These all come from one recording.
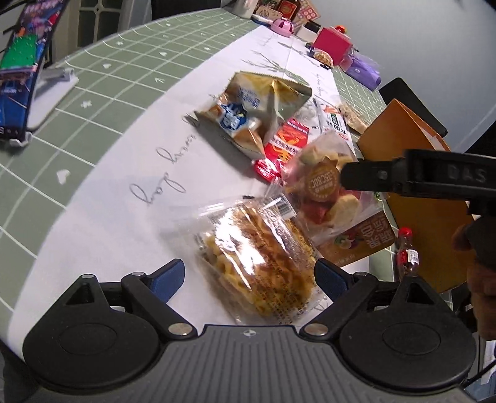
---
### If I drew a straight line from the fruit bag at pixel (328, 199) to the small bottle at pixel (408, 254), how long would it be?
160 mm

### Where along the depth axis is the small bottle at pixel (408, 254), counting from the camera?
235 mm

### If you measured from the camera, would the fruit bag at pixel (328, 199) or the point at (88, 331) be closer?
the point at (88, 331)

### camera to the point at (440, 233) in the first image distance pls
230 mm

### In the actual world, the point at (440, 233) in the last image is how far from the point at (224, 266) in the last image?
285 mm

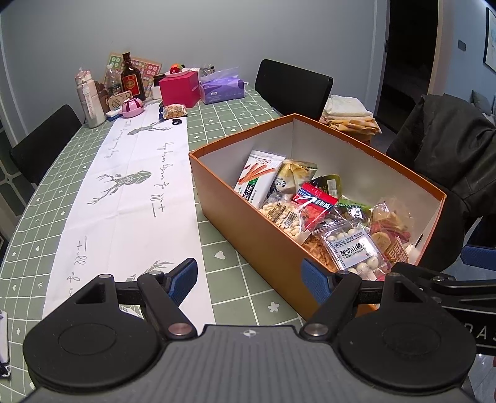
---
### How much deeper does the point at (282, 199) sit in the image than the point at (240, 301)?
70 mm

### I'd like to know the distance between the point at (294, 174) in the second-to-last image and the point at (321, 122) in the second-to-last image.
205 mm

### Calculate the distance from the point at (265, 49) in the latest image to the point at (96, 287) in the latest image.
1173 mm

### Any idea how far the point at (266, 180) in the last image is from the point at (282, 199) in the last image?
38 mm

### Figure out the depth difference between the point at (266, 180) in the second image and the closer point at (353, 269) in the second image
93 mm

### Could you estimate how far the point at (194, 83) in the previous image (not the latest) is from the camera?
289 mm

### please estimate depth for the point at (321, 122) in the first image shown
353 mm

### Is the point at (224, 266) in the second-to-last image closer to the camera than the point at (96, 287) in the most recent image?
no

